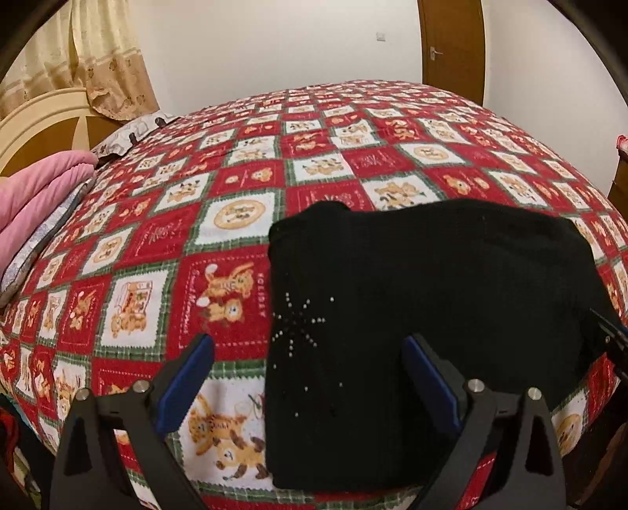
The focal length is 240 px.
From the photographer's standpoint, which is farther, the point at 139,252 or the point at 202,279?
the point at 139,252

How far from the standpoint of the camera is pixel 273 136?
41.5 centimetres

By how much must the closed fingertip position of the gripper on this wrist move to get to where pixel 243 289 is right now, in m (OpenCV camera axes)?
(-0.045, -0.019, 0.037)

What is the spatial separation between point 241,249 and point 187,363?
0.413 ft

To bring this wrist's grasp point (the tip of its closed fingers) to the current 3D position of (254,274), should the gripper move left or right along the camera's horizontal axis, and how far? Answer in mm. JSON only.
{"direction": "left", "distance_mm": 39}

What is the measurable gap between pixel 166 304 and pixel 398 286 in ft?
0.551

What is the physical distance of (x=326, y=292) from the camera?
0.123m

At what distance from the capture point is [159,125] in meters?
0.900

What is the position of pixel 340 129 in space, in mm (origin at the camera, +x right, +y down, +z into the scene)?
(64, -269, 410)

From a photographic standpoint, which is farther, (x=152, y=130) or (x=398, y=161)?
(x=152, y=130)

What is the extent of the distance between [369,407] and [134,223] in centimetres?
33.6

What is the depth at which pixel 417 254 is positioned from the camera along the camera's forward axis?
0.417ft

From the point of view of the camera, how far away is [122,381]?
13.0 cm

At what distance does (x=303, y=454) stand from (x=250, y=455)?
36 millimetres

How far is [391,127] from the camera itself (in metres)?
0.381

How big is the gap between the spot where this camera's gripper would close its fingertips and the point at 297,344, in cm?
1.8

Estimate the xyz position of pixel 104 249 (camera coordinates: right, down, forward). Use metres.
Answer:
(-0.271, -0.024, 0.236)

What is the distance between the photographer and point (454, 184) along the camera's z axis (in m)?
0.229

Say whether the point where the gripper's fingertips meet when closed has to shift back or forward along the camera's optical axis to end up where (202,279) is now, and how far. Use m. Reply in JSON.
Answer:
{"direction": "forward", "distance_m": 0.047}

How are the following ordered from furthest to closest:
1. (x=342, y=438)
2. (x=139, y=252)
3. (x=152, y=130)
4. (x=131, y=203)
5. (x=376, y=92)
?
(x=152, y=130), (x=376, y=92), (x=131, y=203), (x=139, y=252), (x=342, y=438)

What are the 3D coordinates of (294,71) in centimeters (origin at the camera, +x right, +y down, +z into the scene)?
(-10.3, -168.0, 155.3)

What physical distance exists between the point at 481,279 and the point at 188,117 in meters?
1.340

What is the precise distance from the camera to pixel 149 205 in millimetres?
288

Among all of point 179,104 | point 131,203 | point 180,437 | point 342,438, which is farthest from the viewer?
point 179,104

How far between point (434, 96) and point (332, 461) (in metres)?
1.049

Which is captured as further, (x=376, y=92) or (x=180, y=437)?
(x=376, y=92)

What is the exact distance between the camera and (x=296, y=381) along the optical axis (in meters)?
0.106
